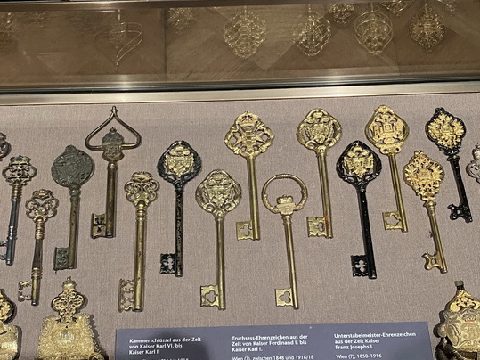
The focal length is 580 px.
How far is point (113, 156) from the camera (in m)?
0.701
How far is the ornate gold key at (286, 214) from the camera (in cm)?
67.1
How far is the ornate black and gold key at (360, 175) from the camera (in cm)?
69.5
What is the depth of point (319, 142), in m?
0.714
